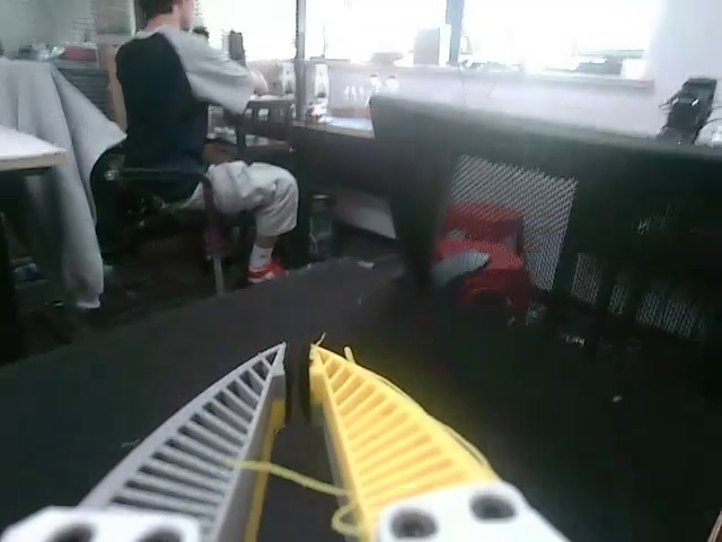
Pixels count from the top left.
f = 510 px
[request] Which is farther out, the spot at 701,217 or the spot at 353,199?
[reply] The spot at 353,199.
[request] Which is more close to camera, the spot at 482,247 or the spot at 536,75?
[reply] The spot at 482,247.
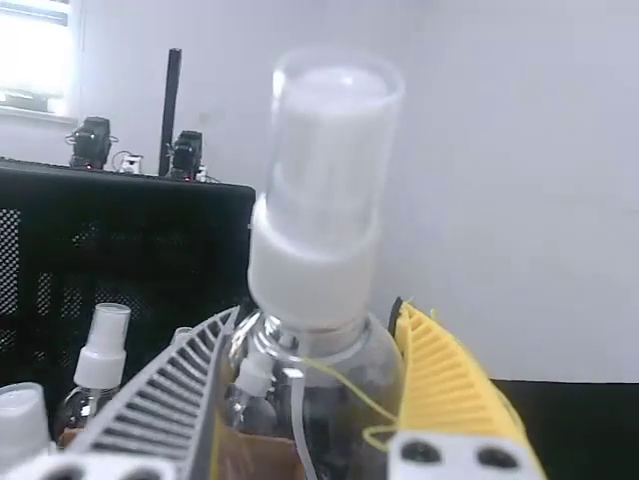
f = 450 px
[request] Which is farther out, the spot at 603,209 or the spot at 177,423?
[reply] The spot at 603,209.
[request] Which is more close to camera, the spot at 173,383 or the spot at 403,243?
[reply] The spot at 173,383.
